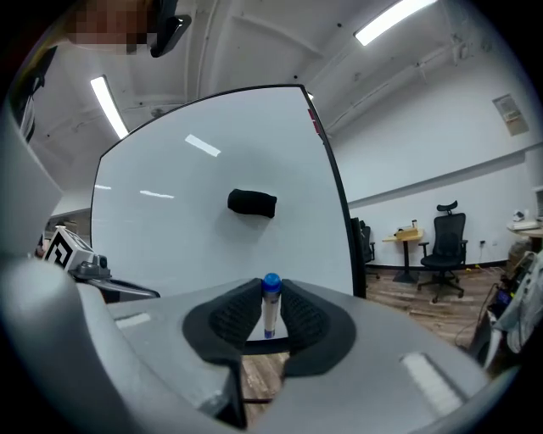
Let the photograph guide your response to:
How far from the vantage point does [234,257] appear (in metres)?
0.318

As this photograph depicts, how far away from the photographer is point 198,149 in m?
0.353

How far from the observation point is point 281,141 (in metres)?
0.359

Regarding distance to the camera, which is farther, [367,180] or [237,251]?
[367,180]

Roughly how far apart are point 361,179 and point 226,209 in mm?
2954

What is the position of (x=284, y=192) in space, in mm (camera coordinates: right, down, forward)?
(34, -64, 340)

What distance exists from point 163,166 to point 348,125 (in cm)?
347.5

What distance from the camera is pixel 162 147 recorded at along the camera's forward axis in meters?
0.355

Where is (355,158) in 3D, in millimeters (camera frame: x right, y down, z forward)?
(1834, -1279, 2362)

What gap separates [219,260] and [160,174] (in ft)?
1.165

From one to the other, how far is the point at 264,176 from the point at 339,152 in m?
3.253

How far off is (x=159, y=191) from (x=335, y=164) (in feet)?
1.870

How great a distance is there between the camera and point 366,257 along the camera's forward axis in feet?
6.394

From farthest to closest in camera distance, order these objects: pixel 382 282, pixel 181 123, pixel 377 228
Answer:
pixel 377 228
pixel 382 282
pixel 181 123

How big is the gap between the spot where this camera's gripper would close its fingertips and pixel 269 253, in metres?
0.218

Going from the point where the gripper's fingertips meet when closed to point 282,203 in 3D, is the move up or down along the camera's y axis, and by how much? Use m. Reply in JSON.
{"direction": "up", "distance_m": 0.089}

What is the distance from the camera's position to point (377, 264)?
2.108m

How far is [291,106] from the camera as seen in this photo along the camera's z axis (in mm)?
379

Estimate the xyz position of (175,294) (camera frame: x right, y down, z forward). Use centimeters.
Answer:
(-29.8, 24.1, 30.1)

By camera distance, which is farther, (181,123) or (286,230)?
(181,123)

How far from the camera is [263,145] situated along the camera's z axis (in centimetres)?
35.7

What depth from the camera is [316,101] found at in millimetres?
1876

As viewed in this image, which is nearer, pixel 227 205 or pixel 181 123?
pixel 227 205

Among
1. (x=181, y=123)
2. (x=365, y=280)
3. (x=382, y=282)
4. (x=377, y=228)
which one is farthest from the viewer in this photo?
(x=377, y=228)

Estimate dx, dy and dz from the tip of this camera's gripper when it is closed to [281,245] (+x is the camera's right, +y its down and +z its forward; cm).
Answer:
(3.1, 2.2, 21.7)

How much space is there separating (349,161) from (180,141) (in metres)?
3.171

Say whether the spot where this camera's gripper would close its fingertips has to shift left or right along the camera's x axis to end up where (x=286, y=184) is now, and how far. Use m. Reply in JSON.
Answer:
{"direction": "right", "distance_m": 0.046}
